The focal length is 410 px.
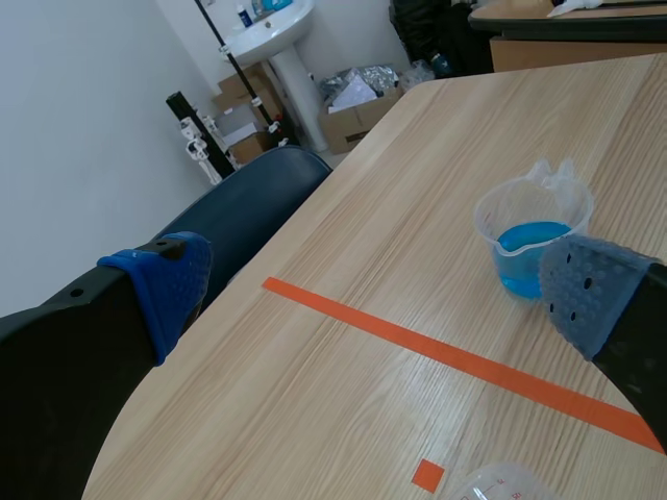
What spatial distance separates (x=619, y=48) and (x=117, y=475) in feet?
3.13

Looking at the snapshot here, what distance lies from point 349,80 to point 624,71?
6.183 ft

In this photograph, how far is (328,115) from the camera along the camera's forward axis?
218.6 centimetres

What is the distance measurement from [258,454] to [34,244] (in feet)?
3.21

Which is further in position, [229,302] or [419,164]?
[419,164]

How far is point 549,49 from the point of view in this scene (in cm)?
80.4

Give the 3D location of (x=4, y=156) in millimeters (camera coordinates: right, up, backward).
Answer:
(-855, 260, -1044)

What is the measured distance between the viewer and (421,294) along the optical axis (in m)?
0.44

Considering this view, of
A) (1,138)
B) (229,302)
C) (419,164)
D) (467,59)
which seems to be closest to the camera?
(229,302)

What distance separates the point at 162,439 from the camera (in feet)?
1.48

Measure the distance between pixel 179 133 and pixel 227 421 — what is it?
174.0 cm

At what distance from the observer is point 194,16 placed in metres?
2.16

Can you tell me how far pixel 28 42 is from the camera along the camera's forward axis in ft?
4.09

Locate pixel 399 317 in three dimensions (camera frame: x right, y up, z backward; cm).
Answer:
(6.6, -6.3, -43.2)

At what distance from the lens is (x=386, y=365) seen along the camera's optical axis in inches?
15.69

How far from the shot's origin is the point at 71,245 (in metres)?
1.14

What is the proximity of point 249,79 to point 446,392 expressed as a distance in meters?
2.29

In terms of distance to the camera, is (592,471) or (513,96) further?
(513,96)

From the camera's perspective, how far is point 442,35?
2.19 m

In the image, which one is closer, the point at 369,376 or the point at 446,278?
the point at 369,376

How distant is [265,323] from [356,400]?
17.6 cm

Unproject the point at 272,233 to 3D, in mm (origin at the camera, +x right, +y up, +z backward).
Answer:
(-112, 41, -714)

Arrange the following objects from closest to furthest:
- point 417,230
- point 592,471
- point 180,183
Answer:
point 592,471
point 417,230
point 180,183
